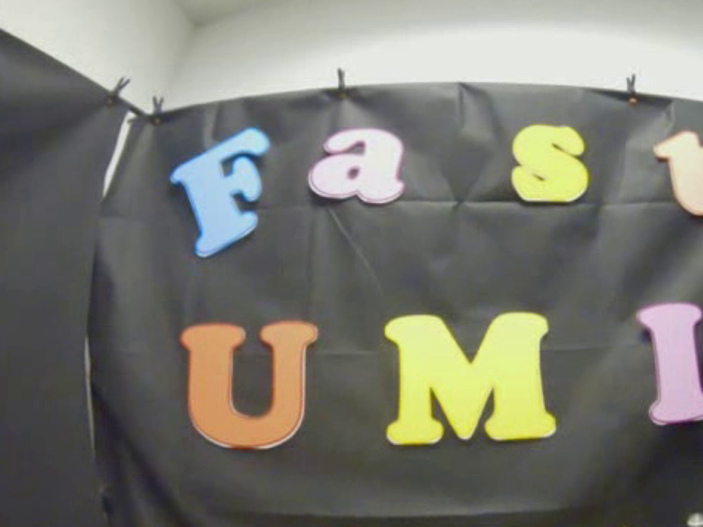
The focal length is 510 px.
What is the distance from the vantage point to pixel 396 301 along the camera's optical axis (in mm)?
1136

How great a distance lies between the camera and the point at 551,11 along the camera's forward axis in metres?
1.617

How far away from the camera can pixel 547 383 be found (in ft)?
3.202

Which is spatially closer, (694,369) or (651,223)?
(694,369)

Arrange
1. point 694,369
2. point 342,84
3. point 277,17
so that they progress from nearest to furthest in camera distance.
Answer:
point 694,369 < point 342,84 < point 277,17

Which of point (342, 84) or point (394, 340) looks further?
point (342, 84)

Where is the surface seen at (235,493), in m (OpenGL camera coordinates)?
(-0.275, -0.531, -0.958)

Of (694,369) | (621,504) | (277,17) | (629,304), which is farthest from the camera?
(277,17)

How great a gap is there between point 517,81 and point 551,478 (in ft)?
4.259

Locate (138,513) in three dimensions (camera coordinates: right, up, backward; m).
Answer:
(-0.545, -0.613, -0.983)

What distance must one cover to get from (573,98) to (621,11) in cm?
73.3

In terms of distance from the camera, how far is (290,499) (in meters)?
0.933

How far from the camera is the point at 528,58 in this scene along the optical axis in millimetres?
1497

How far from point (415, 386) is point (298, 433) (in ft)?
0.894

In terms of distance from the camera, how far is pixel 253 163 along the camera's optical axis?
1392mm

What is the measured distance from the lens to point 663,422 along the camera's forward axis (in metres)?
0.859

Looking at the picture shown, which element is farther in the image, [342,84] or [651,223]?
[342,84]

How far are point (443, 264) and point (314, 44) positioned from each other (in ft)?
3.987

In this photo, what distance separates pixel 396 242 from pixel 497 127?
48.1 cm

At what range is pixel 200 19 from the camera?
2.119 metres

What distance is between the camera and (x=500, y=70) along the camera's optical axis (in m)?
1.486

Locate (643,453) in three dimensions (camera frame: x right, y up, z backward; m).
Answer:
(0.585, -0.436, -0.840)

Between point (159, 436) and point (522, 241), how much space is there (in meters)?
0.989
